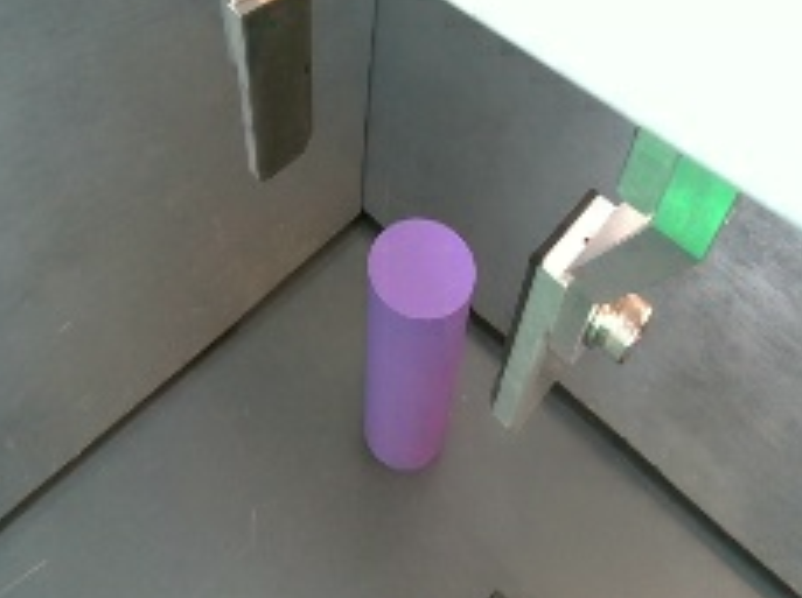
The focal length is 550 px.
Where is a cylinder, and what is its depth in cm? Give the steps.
Position in the image: (422, 274)
Endpoints: (370, 343), (464, 345)
Apparent size = sqrt((464 - 370)^2 + (345 - 343)^2) = 94 px
True size ≈ 4.5 cm
Depth = focal length * true size / apparent size = 550 * 4.5 / 94 = 26.3 cm
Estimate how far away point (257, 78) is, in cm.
13.3
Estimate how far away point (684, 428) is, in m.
0.301
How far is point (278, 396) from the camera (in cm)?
34.2
